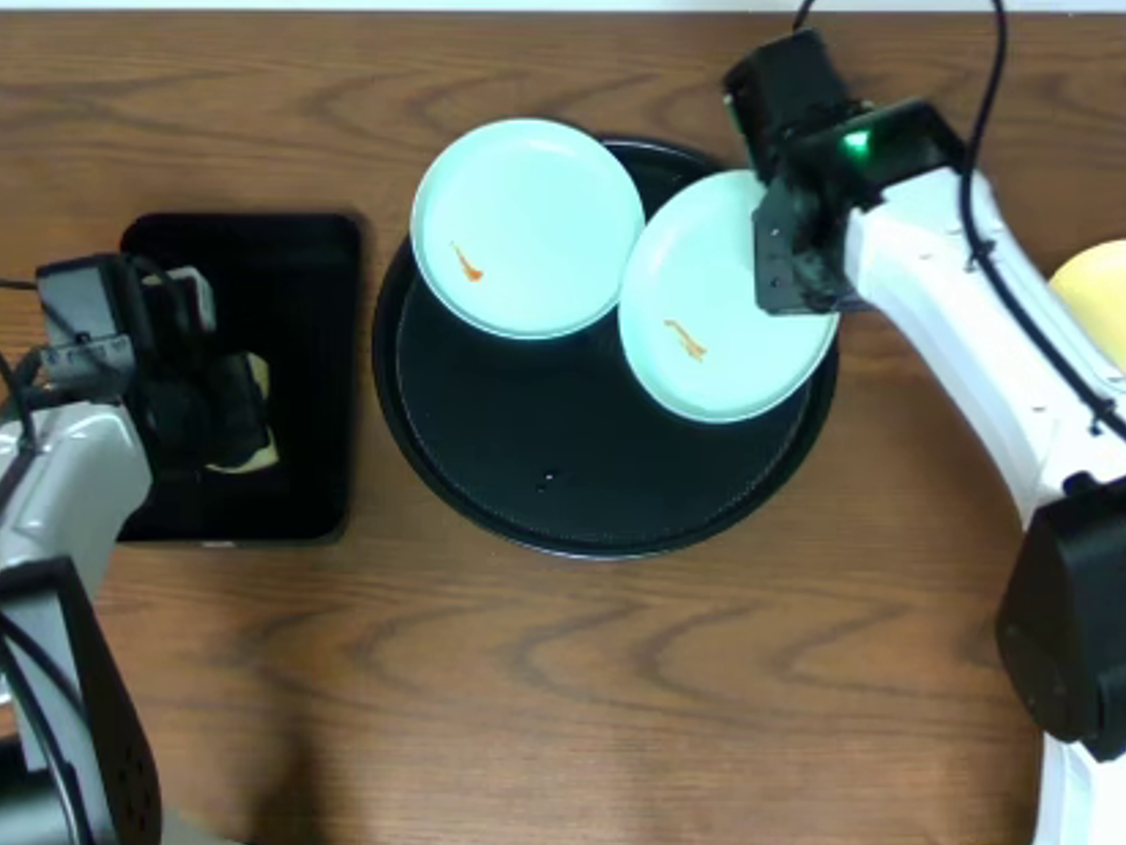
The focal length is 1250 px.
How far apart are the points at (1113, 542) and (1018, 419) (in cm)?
7.0
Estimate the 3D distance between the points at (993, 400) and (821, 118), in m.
0.207
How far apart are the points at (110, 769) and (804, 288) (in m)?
0.501
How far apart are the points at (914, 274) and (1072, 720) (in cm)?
20.4
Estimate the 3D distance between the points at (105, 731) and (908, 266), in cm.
39.1
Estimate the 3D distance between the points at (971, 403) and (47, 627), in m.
0.393
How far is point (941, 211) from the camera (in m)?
0.572
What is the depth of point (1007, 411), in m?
0.525
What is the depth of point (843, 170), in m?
0.593
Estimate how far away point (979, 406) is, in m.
0.550
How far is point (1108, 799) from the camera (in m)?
0.568
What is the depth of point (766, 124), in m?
0.686
